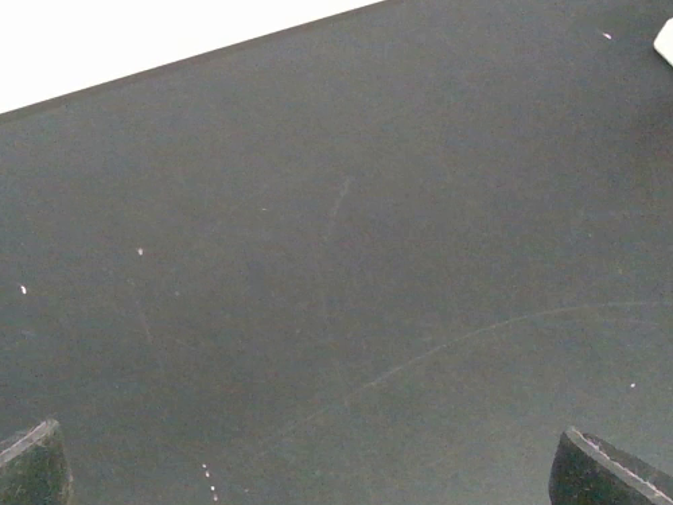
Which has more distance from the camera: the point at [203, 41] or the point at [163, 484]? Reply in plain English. Comparing the point at [163, 484] with the point at [203, 41], the object at greater depth is the point at [203, 41].
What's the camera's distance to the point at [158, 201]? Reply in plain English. The camera depth at the point at [158, 201] is 417 millimetres.
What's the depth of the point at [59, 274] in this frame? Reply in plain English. The z-distance from the camera to the point at [59, 274] is 375 millimetres.
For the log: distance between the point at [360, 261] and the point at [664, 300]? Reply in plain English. Measured in 3D, the distance from the point at [360, 261] to the point at [664, 300] is 222 millimetres.
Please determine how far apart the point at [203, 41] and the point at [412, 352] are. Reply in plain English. The point at [412, 352] lies at a distance from the point at [203, 41] of about 380 millimetres.
